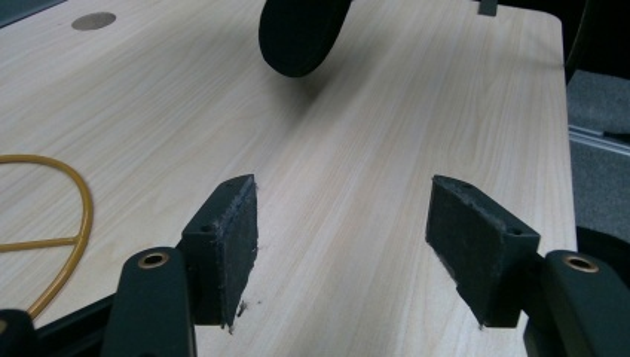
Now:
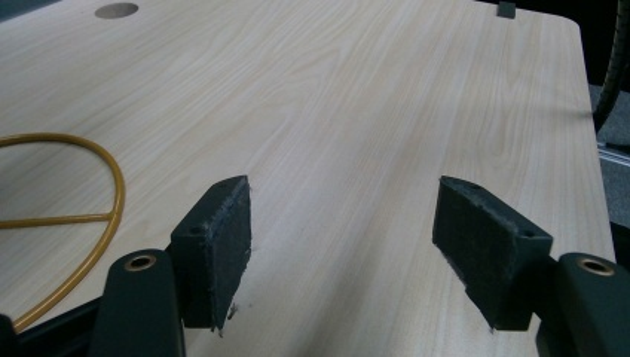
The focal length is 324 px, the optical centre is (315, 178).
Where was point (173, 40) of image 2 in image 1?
[148, 52]
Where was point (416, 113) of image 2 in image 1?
[389, 121]
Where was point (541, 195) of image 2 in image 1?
[509, 205]
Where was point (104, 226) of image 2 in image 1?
[70, 251]
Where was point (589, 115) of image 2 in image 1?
[564, 118]
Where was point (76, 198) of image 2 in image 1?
[45, 221]
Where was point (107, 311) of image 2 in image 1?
on the gripper
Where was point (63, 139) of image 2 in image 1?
[34, 160]
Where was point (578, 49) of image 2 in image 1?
[558, 47]
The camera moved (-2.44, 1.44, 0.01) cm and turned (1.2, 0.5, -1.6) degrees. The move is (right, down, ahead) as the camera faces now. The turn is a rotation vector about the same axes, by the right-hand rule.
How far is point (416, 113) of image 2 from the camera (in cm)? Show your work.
Match in image 1: (389, 121)
Lens distortion: small
With the camera's turn undone = (389, 121) rotated by (-1.2, -0.5, 1.6) degrees = (387, 130)
Parallax in x = 387 - 416 = -29 px
Pixels from centre = 387 - 315 = 72 px
Depth = (focal length * move right - pixels from centre * move ahead) / parallax = (324 * (-2.44) - 72 * 0.01) / (-29) = (-790.56 - 0.72) / (-29) = -791.28 / (-29) = 27.3 cm
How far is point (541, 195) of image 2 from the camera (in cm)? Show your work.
Match in image 1: (509, 205)
Lens distortion: small
With the camera's turn undone = (509, 205) rotated by (-1.2, -0.5, 1.6) degrees = (505, 217)
Parallax in x = 505 - 541 = -36 px
Pixels from centre = 505 - 315 = 190 px
Depth = (focal length * move right - pixels from centre * move ahead) / parallax = (324 * (-2.44) - 190 * 0.01) / (-36) = (-790.56 - 1.9) / (-36) = -792.46 / (-36) = 22.0 cm
